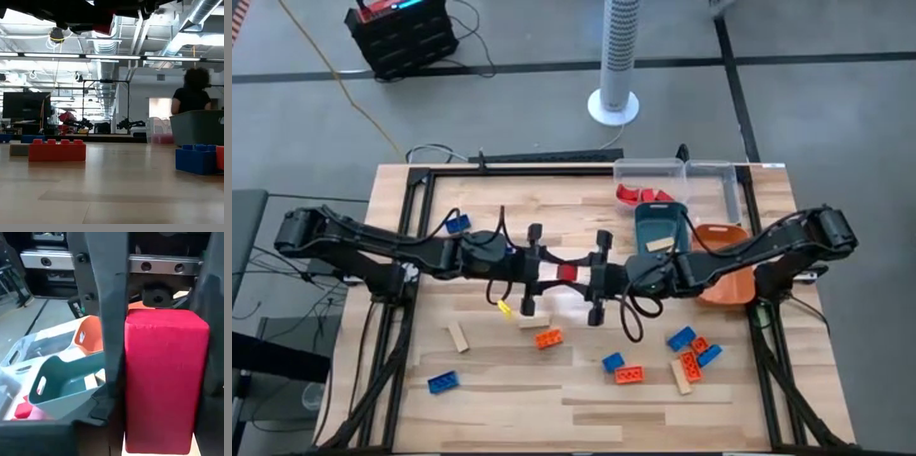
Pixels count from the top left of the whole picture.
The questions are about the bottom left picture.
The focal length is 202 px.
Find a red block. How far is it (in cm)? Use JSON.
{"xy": [165, 378], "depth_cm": 7.7}
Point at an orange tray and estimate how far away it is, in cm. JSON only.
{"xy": [88, 334], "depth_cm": 56.3}
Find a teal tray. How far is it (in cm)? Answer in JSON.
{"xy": [63, 387], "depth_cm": 47.4}
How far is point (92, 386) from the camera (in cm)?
44.0
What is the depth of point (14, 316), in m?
3.840
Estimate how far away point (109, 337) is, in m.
0.077
